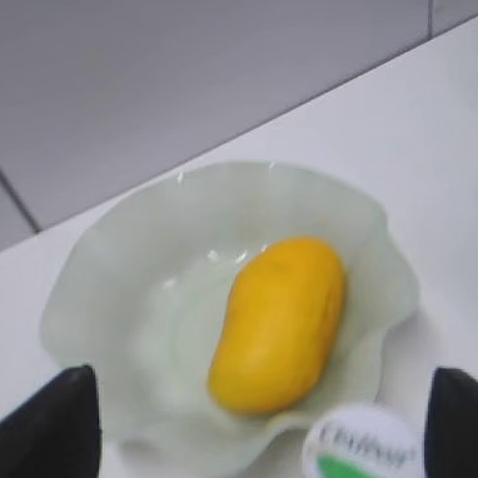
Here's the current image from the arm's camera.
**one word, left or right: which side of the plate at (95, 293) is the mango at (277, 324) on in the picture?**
right

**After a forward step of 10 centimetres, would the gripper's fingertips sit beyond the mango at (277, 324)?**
no

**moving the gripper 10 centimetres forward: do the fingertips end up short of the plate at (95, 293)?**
yes

